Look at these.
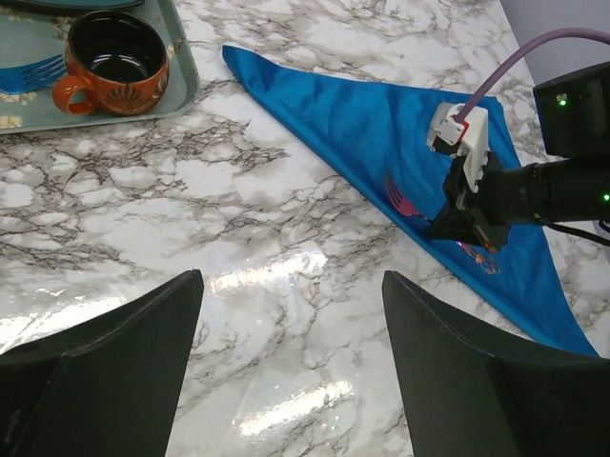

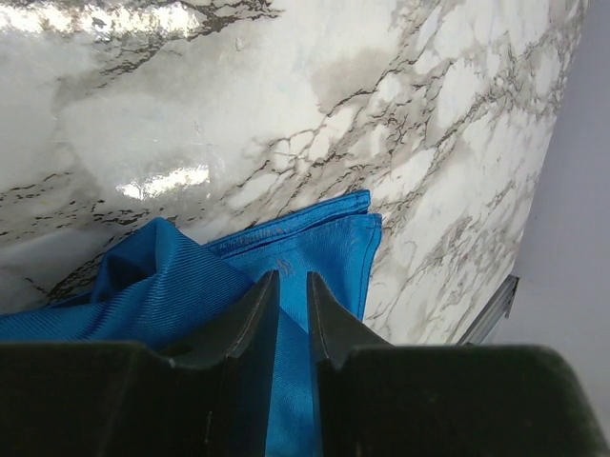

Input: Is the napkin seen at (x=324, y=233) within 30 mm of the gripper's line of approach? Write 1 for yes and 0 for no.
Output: 1
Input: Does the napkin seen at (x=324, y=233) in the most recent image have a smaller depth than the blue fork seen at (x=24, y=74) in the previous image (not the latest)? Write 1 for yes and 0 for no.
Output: 1
